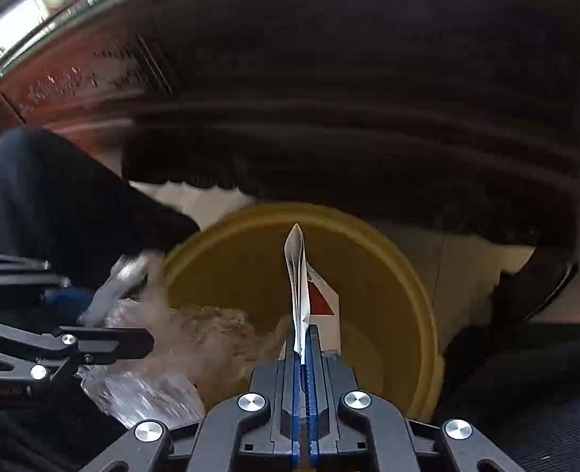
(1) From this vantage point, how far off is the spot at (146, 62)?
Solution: It's 26.8 cm away.
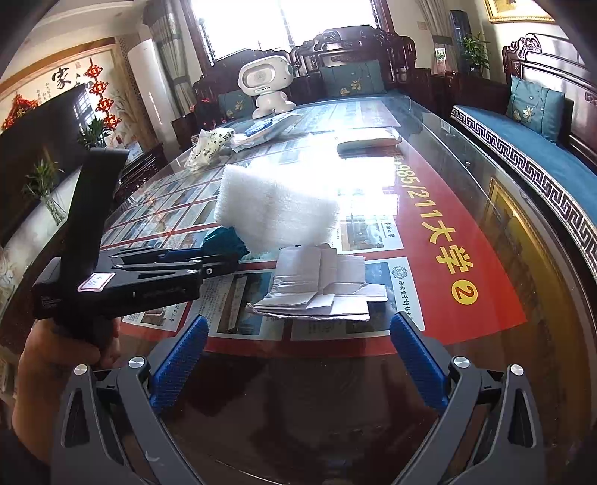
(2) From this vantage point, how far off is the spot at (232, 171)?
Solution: It's 17.8 cm away.
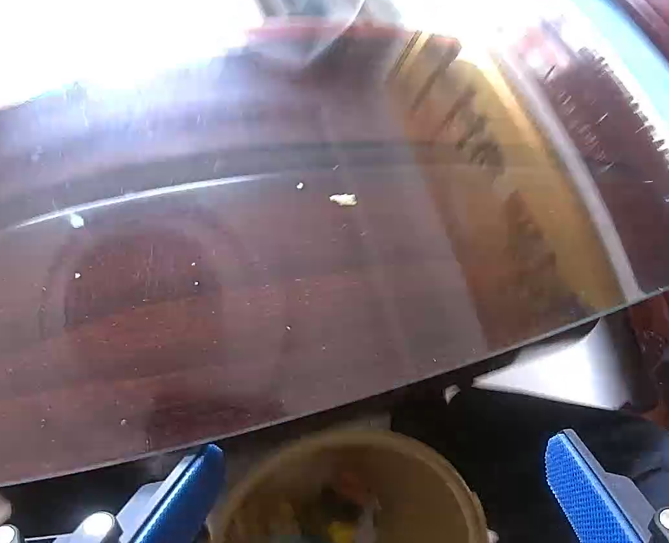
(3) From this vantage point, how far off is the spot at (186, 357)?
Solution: It's 10.9 cm away.
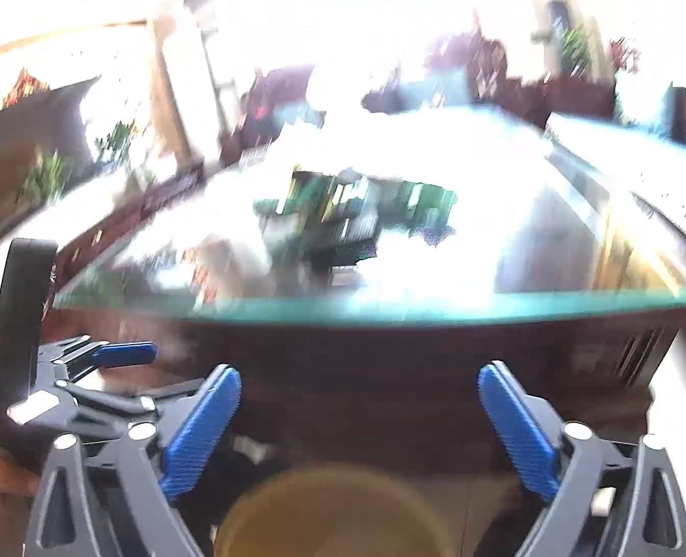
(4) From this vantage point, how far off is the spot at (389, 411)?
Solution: It's 29.6 cm away.
